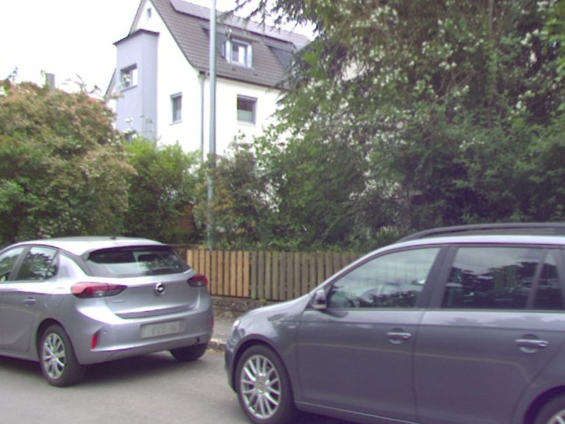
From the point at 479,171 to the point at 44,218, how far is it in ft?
37.5

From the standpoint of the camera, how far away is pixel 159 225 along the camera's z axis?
25.5m

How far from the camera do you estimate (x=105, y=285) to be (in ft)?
22.7

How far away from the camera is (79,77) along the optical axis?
1858cm

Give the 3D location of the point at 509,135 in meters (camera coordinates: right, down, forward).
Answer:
(2.59, -0.85, 7.53)

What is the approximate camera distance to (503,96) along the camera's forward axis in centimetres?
816

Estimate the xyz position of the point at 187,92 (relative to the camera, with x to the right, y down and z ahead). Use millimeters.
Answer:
(-4051, -5075, 30837)

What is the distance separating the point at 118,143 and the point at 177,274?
36.0 ft

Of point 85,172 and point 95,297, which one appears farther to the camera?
point 85,172

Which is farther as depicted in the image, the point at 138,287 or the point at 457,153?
the point at 457,153

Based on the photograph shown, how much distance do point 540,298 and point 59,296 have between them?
4856 millimetres

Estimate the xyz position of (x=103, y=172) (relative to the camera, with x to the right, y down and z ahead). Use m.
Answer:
(-4.12, -0.89, 16.71)

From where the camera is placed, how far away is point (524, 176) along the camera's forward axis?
24.8 feet

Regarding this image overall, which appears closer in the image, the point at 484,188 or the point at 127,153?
the point at 484,188

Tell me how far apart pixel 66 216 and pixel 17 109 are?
315 cm

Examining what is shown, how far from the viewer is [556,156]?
7.28m

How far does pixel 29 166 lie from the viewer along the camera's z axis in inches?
640

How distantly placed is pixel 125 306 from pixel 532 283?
4415 mm

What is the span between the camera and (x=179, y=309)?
23.6 feet

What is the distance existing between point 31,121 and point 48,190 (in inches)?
73.9

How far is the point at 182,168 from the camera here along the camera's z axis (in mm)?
26011

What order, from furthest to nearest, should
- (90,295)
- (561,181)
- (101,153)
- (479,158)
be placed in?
1. (101,153)
2. (479,158)
3. (561,181)
4. (90,295)

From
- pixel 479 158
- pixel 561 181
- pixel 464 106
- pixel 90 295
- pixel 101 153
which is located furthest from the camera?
pixel 101 153
